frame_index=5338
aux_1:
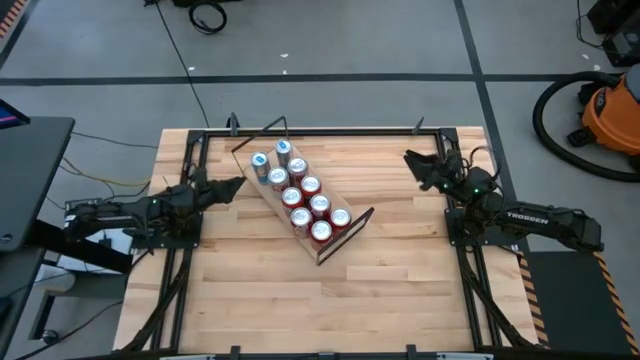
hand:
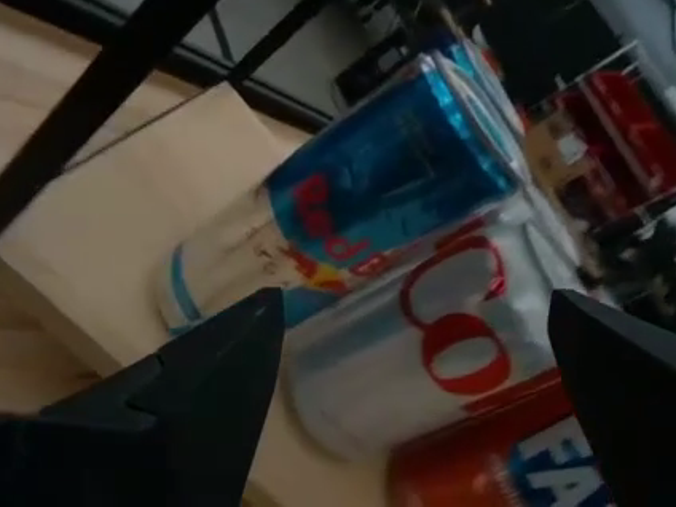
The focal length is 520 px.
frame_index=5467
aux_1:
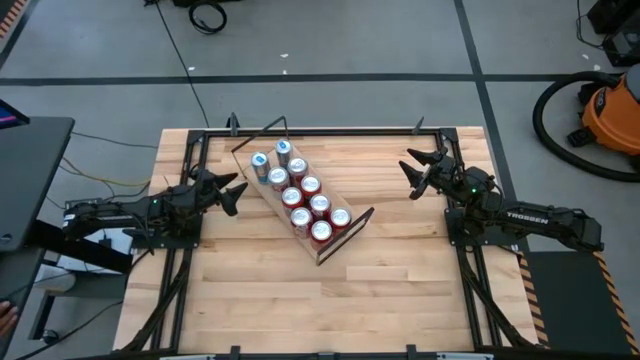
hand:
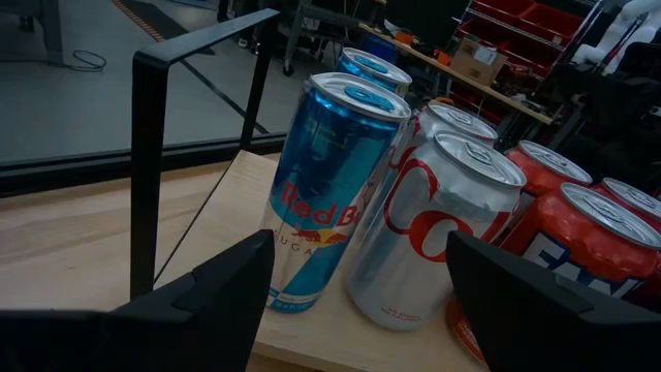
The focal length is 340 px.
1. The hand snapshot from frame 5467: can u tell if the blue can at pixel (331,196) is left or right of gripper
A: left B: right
A: left
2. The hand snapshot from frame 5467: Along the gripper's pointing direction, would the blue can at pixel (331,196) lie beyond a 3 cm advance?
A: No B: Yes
B: Yes
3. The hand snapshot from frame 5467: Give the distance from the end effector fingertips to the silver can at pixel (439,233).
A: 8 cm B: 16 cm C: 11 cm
A: 8 cm
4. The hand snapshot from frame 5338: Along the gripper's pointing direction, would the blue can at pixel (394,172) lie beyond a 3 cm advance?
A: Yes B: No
A: Yes
